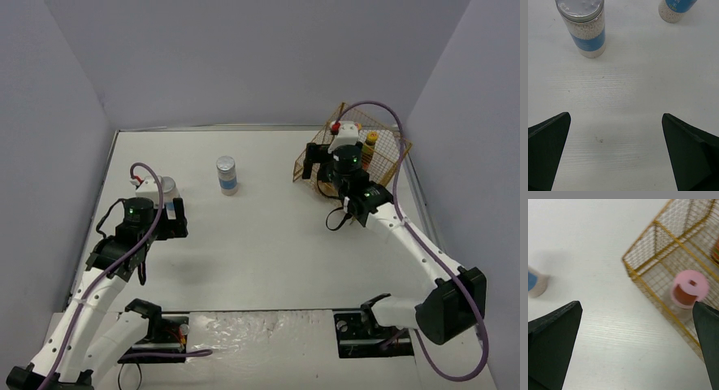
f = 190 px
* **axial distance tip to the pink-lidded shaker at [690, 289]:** 68 mm
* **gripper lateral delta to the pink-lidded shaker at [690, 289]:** 70 mm to the right
